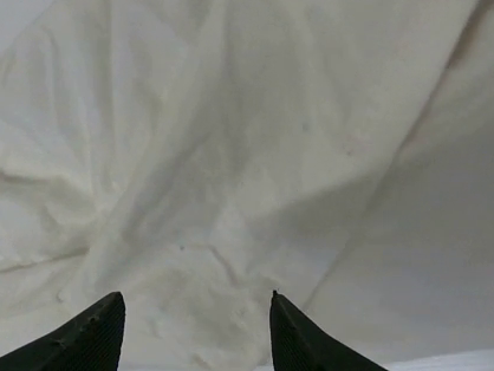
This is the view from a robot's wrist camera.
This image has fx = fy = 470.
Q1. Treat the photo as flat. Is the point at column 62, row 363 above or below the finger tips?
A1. below

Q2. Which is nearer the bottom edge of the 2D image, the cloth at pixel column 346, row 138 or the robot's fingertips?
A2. the robot's fingertips

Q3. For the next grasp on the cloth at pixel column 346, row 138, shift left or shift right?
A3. right

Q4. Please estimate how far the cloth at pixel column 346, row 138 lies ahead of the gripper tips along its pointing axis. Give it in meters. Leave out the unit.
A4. 0.064

